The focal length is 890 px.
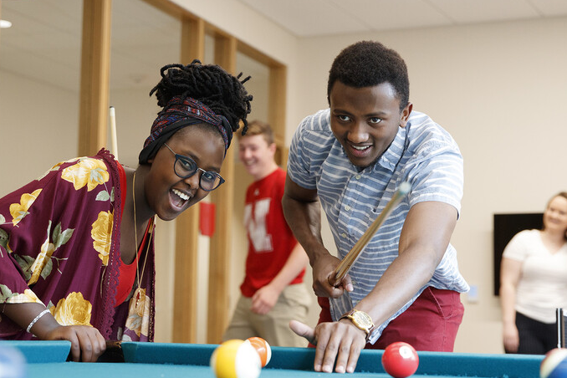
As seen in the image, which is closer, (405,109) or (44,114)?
(405,109)

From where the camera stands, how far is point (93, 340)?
195 centimetres

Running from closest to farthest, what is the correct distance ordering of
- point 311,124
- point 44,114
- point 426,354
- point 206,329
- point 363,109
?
point 426,354 → point 363,109 → point 311,124 → point 44,114 → point 206,329

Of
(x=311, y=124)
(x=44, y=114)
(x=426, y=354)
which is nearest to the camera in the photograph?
(x=426, y=354)

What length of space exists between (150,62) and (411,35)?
2.31 meters

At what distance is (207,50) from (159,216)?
13.1ft

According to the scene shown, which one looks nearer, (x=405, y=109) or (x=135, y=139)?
(x=405, y=109)

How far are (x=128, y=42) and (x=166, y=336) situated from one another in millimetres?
1952

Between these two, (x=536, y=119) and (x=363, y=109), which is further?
(x=536, y=119)

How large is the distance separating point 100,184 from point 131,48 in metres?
3.35

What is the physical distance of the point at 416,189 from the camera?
7.32ft

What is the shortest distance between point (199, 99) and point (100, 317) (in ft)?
2.12

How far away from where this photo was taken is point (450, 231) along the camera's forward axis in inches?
83.0

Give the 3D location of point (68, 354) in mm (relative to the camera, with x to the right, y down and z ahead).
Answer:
(-466, 357, 1908)

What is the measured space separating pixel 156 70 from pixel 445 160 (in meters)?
3.59

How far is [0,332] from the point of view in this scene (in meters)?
2.11

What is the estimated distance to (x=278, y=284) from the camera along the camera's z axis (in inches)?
174

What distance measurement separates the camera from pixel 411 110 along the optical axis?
237cm

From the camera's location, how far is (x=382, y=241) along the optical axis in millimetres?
2412

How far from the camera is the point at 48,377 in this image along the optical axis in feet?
4.80

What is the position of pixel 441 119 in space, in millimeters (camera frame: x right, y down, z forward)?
(1203, -533, 6811)

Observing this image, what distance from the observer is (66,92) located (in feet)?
16.0

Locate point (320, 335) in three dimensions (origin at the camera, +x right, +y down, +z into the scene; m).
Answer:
(0.07, 0.29, 1.76)
